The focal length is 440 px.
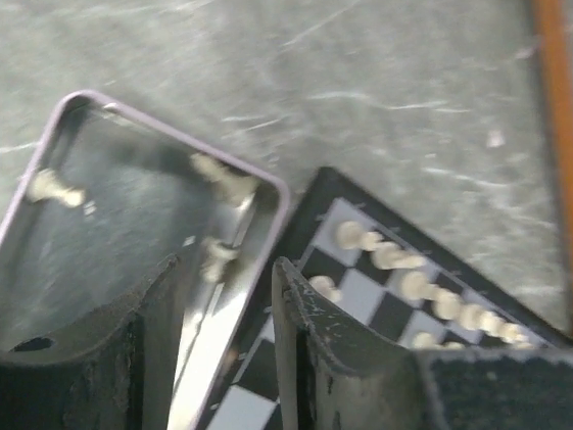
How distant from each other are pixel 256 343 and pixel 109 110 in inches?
6.17

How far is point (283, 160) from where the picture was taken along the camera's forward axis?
275mm

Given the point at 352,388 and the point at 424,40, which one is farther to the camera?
the point at 424,40

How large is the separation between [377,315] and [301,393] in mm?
227

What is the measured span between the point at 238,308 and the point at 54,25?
185mm

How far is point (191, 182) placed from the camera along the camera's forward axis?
0.822 ft

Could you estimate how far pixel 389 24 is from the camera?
0.30 meters

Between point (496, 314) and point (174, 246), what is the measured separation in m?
0.25

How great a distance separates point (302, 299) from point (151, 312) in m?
0.04

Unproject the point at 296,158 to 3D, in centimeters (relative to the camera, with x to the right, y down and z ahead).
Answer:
(0.6, -3.5, 27.9)

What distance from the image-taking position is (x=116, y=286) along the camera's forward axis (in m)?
0.24

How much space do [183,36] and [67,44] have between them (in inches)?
2.42

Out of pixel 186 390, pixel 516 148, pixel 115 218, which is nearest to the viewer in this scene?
pixel 115 218

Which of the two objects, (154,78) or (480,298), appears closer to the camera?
(154,78)

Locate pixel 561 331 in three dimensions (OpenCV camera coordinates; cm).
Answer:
(23.6, 10.0, 40.1)

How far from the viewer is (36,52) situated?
211 mm

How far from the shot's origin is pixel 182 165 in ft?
0.81

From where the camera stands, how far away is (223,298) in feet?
0.87

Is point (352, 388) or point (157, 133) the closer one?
point (352, 388)

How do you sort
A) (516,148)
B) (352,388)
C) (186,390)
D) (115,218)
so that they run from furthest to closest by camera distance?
(516,148), (186,390), (115,218), (352,388)

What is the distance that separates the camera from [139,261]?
0.24m

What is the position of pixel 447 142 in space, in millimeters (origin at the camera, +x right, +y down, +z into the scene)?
(115, -52, 328)

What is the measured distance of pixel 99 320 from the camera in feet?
0.29
